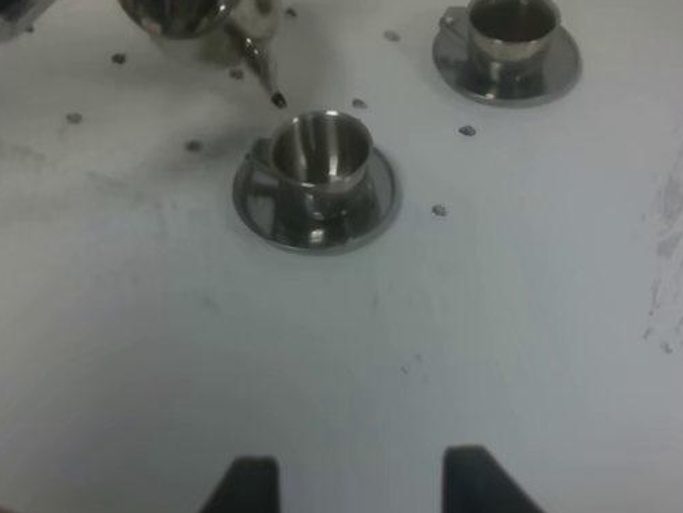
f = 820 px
Question: Q: distance between pixel 284,161 and pixel 525,304, in centimetres?
Answer: 15.1

Question: Of the two, pixel 525,304 and pixel 633,128, which one is farther back?
Answer: pixel 633,128

Question: Has pixel 27,182 got more than 60 centimeters of space between it and the camera? Reply YES or NO.
Answer: NO

Question: Which lies at a shorter distance from the camera: pixel 284,161 or pixel 311,442?
Answer: pixel 311,442

Question: Between pixel 633,128 and pixel 303,355, what's the distance, in centimetres?
Answer: 25.6

Question: distance camera pixel 303,355
Measure in centimetres.
Answer: 41.3

